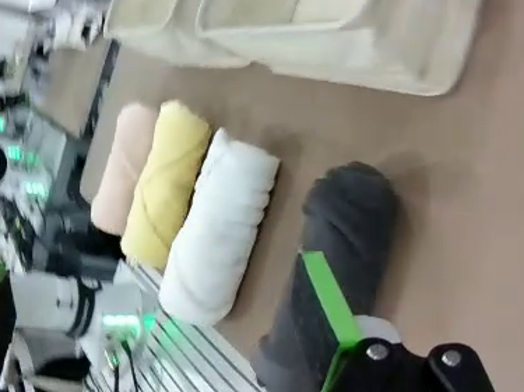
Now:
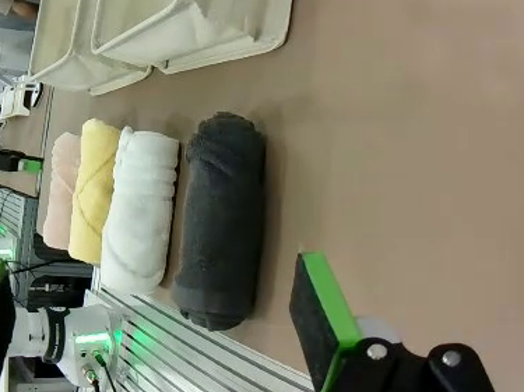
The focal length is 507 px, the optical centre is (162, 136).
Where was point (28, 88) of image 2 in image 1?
[88, 24]
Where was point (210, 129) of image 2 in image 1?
[342, 182]
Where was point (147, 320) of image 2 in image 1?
hidden
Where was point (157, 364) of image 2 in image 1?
[186, 367]
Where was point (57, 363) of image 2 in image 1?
[80, 339]
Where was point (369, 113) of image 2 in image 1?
out of view
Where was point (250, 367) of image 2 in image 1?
out of view
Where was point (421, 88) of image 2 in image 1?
out of view
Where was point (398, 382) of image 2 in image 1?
on the gripper
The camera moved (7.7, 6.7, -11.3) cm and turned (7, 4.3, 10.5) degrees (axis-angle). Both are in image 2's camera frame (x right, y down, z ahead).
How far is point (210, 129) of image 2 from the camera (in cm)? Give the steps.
Match in image 1: (342, 182)
Lens distortion: too large to triangulate
Estimated depth ≈ 50.4 cm
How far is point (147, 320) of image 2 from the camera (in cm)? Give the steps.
Match in image 1: hidden, so can't triangulate
Estimated depth ≈ 98.1 cm
